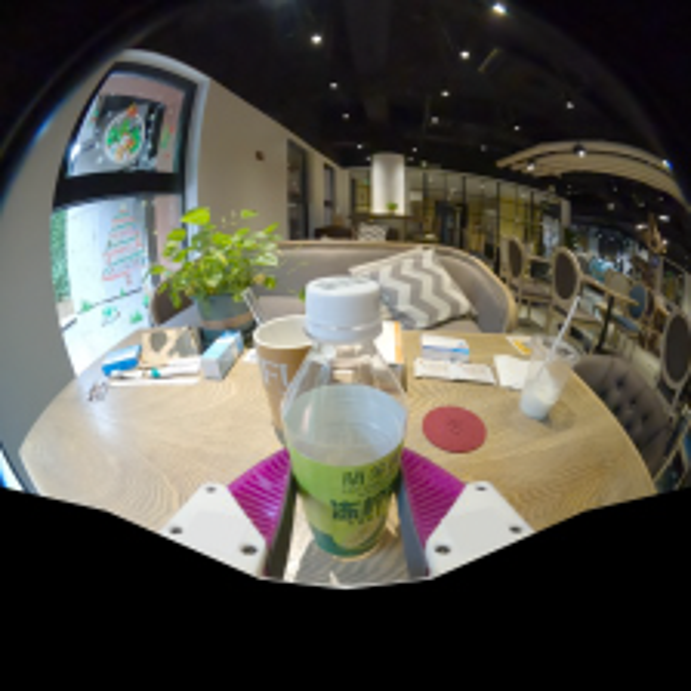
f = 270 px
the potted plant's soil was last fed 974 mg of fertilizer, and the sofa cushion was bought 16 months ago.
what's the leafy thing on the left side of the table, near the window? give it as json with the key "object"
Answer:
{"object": "potted plant"}
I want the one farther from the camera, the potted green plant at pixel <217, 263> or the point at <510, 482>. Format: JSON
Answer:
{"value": "potted green plant at pixel <217, 263>"}
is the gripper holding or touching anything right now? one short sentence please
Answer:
it seems to be holding a clear plastic bottle with a green label and a white cap.
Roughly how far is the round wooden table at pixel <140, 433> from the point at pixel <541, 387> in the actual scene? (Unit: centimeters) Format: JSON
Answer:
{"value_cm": 57.0}
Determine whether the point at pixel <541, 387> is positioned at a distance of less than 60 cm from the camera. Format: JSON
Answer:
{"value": true}
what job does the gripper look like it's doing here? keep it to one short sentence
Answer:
it looks like it's picking up or moving a drink bottle at a cafe table.
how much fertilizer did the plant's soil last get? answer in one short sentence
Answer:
it last got 974 mg of fertilizer.
